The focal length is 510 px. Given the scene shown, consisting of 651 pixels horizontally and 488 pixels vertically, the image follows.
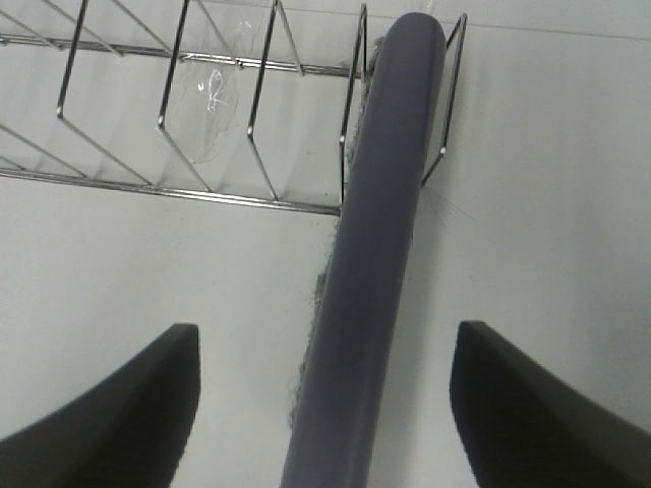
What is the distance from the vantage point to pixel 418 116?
206mm

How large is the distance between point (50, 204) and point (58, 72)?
8.4 centimetres

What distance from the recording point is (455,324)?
0.29 metres

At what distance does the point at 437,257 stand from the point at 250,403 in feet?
0.44

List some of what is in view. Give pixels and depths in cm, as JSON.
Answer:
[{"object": "brush", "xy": [381, 203], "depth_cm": 19.6}]

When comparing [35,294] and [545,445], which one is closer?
[545,445]

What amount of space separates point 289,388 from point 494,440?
214mm

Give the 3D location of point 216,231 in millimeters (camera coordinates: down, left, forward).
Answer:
(3, 65, 303)

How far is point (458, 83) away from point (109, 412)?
0.28m

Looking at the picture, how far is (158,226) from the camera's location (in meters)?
0.30

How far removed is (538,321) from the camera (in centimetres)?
28.8

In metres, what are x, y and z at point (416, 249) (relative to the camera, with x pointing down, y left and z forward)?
(0.013, -0.053, 0.296)

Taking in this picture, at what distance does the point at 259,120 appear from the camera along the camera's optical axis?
0.31m

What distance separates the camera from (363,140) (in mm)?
211

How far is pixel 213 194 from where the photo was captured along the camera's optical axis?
306 millimetres

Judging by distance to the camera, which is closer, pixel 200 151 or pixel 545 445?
pixel 545 445

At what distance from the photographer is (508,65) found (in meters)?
0.31
